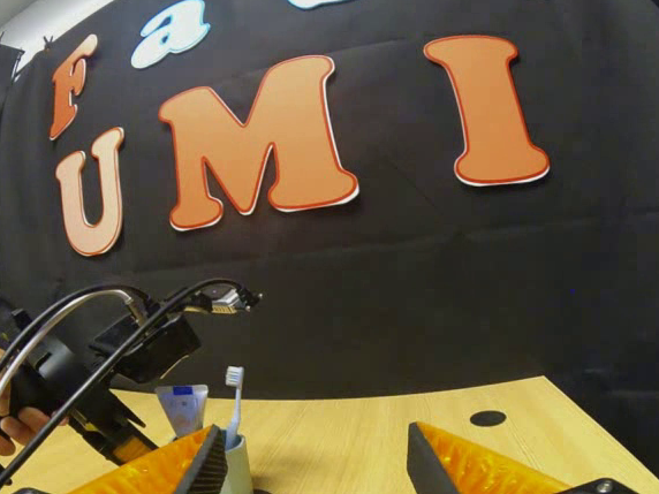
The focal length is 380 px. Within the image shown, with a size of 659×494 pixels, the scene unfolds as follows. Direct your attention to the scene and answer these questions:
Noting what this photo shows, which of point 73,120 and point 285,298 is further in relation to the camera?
point 73,120

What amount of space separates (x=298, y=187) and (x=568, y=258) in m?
0.443

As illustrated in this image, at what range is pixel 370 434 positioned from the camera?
17.91 inches

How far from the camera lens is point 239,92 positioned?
60.2 centimetres

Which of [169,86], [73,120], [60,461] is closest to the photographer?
[60,461]

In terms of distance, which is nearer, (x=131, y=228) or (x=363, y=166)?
(x=363, y=166)

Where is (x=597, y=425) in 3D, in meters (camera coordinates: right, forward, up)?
(0.334, 0.311, -0.235)

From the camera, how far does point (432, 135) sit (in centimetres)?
52.3

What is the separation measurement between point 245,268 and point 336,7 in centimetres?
57.8

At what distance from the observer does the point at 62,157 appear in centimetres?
77.3

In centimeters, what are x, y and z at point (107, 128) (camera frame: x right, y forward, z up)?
(-50.8, 71.2, 32.6)

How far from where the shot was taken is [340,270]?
0.588 meters

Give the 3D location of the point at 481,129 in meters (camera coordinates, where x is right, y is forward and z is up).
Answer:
(0.228, 0.500, 0.203)

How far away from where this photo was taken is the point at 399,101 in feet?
1.743

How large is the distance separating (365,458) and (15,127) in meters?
1.437

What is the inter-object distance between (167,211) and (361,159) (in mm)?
388

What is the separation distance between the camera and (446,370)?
1.824 ft

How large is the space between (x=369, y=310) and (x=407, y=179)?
24.0 centimetres

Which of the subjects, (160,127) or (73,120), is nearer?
(160,127)

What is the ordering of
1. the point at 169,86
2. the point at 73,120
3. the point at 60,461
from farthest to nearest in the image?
the point at 73,120
the point at 169,86
the point at 60,461

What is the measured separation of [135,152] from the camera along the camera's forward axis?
0.688 metres

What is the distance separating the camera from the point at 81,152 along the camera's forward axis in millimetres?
747

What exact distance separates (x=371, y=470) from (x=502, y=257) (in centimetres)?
38.0
